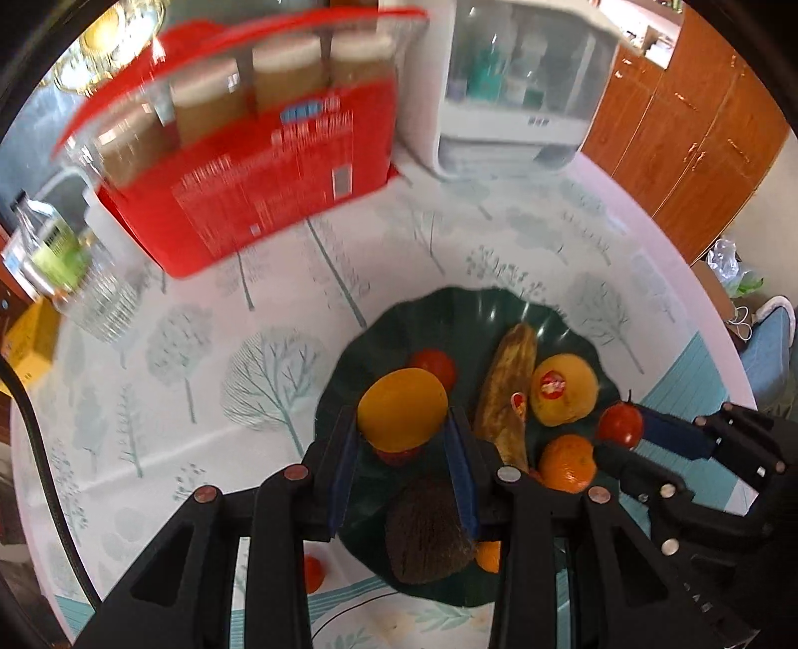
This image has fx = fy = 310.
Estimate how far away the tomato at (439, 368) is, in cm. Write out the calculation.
Actual size ~ 3.4 cm
Endpoints: (415, 352), (456, 379)
Size in pixels = sqrt((456 - 415)**2 + (379 - 352)**2) = 49 px
Depth = focal length * actual size / size in pixels = 310 * 3.4 / 49 = 21.5 cm
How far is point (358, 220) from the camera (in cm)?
30.5
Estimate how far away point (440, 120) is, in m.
0.25
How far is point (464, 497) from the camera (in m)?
0.08
